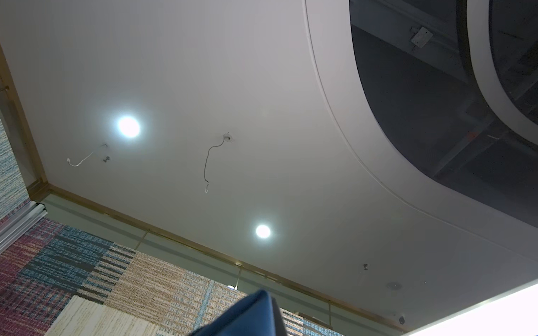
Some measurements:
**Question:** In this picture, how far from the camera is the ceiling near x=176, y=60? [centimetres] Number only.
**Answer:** 147.7

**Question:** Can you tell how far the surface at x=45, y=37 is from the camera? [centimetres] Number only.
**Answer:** 155.0

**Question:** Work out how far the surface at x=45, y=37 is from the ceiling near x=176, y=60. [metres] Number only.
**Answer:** 0.919

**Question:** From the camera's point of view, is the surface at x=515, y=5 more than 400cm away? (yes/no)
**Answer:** no

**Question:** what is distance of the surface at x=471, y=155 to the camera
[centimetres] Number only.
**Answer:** 187.3

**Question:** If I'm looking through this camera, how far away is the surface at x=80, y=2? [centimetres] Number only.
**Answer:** 138.3

